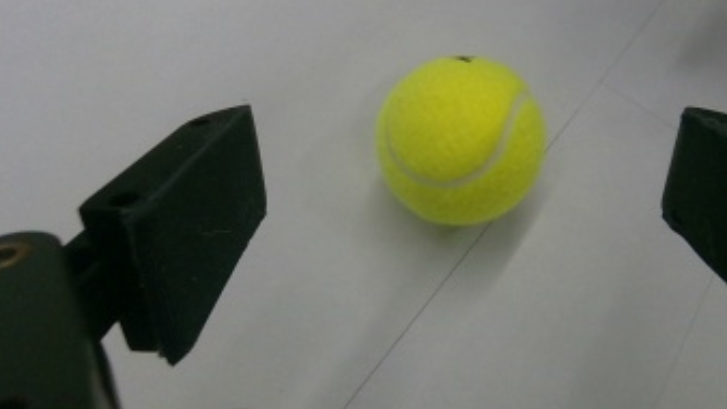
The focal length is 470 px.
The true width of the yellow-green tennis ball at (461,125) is 6.0 cm.
